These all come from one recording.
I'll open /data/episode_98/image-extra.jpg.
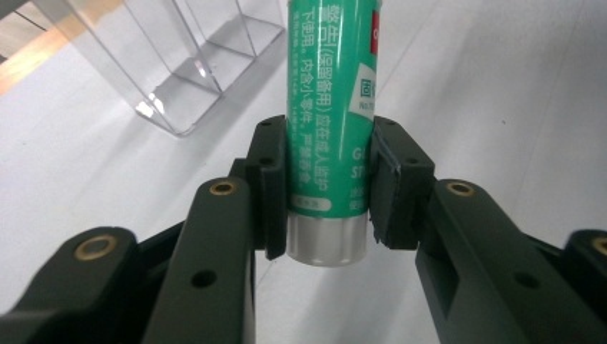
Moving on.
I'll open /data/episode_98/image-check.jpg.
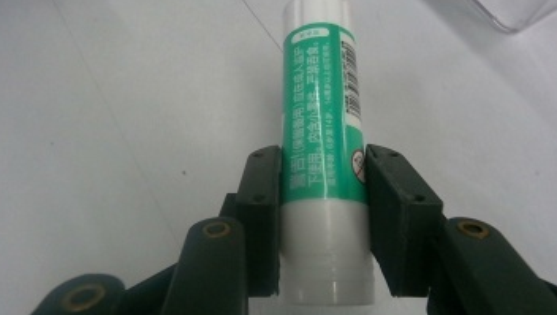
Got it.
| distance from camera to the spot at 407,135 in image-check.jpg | 16.0 centimeters |
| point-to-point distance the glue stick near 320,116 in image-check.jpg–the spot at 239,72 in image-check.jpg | 10.2 centimeters |
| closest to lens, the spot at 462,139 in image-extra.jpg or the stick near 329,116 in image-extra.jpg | The stick near 329,116 in image-extra.jpg |
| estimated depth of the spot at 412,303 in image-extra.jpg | 13.9 centimeters |
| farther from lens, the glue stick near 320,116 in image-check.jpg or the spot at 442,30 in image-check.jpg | The spot at 442,30 in image-check.jpg |
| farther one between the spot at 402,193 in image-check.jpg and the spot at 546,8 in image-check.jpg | The spot at 546,8 in image-check.jpg |
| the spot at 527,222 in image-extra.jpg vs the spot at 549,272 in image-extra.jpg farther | The spot at 527,222 in image-extra.jpg |
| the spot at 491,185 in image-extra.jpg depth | 16.0 centimeters |
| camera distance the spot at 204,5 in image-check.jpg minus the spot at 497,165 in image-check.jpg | 4.1 centimeters |
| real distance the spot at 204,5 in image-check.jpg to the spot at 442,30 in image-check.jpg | 12.9 centimeters |
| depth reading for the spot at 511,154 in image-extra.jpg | 16.7 centimeters |
